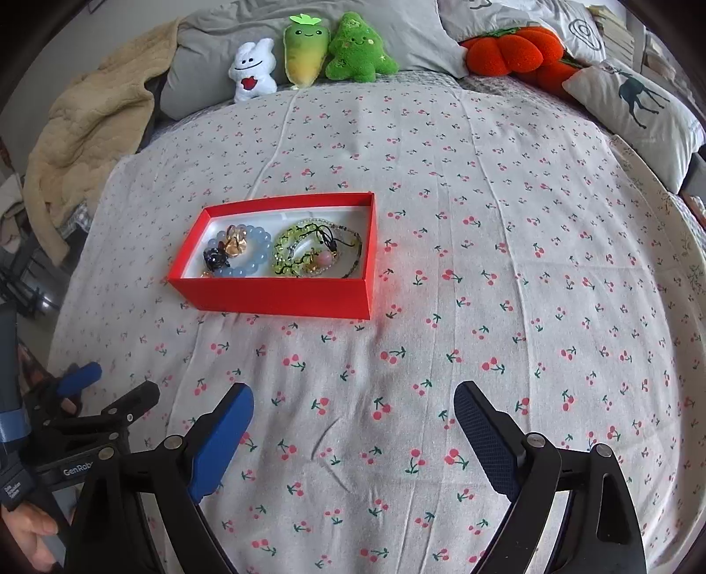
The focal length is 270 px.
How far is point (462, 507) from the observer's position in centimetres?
13.7

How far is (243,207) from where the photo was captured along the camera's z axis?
0.782 ft

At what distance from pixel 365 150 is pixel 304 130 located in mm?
120

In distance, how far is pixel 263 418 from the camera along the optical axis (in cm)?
19.2

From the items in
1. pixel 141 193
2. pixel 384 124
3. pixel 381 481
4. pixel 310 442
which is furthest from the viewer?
pixel 141 193

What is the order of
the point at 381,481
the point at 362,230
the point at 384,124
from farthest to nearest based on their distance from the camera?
the point at 384,124, the point at 362,230, the point at 381,481

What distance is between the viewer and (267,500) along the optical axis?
0.153 meters

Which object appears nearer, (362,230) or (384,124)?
(362,230)

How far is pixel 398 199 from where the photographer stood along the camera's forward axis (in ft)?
0.899

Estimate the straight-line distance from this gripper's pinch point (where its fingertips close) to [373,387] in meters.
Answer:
0.070

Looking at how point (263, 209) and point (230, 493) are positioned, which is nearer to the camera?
point (230, 493)

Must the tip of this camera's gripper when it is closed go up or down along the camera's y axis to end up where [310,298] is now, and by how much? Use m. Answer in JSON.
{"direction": "up", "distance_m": 0.045}

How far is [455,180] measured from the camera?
283 millimetres

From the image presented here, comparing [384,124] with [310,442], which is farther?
[384,124]

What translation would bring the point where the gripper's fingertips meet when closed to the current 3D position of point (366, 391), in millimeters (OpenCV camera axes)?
(8, 23, 65)

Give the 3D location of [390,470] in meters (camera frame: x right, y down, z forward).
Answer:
(0.024, 0.107, 0.158)

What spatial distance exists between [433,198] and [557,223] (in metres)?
0.155

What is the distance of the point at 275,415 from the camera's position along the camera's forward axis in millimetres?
192

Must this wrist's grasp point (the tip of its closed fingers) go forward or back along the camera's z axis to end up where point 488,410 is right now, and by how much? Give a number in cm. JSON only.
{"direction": "back", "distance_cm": 4.7}

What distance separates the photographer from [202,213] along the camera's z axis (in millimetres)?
236

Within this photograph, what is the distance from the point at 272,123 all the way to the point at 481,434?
0.496 metres

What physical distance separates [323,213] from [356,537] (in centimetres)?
25.8

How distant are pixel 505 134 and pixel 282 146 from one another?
1.138 ft

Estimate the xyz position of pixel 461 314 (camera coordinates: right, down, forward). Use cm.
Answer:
(8.7, 0.3, 20.9)

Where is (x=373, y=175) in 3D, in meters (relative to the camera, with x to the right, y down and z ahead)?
(0.022, -0.156, 0.287)

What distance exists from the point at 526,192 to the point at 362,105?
27.8cm

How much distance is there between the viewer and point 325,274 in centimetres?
20.7
